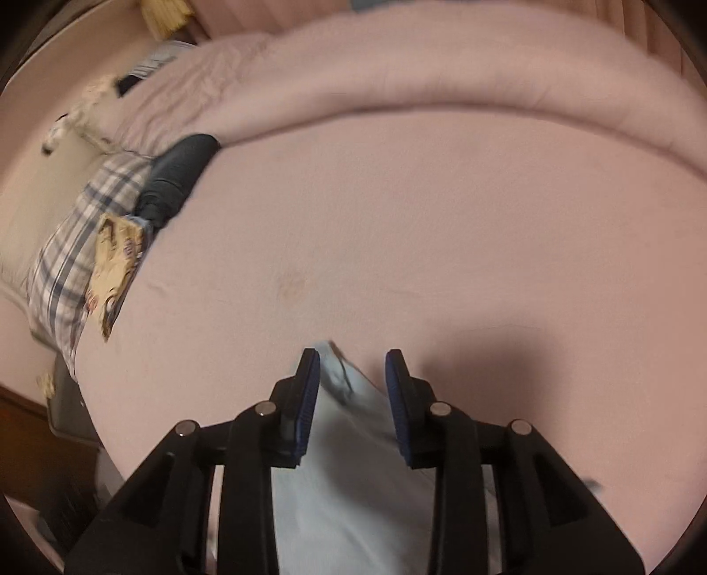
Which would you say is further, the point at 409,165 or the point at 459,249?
the point at 409,165

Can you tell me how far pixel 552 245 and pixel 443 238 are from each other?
96 mm

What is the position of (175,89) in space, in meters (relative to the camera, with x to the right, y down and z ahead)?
(-0.594, -0.653, 0.561)

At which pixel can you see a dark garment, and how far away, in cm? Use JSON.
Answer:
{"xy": [177, 173], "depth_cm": 39.7}

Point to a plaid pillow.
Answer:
[75, 248]

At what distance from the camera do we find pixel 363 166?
29.2cm

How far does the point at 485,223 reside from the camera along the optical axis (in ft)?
0.688

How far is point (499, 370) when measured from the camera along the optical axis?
0.522 feet

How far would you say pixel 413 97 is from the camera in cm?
29.6

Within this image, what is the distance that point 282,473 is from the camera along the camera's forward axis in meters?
0.169

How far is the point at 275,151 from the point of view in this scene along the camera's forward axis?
0.386 m

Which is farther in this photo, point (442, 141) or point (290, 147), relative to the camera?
point (290, 147)

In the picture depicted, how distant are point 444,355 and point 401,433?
0.112 m

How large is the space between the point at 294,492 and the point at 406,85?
0.456 m

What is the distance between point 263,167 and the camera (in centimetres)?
37.5

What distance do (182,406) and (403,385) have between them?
0.274 m

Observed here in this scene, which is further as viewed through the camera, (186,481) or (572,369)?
(572,369)

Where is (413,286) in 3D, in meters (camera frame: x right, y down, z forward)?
(0.045, -0.001, 0.208)

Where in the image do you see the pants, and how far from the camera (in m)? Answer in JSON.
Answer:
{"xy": [354, 478], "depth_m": 0.152}

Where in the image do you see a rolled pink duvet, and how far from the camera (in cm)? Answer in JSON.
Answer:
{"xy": [441, 74], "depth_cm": 25.4}

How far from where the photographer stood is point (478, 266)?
0.196m
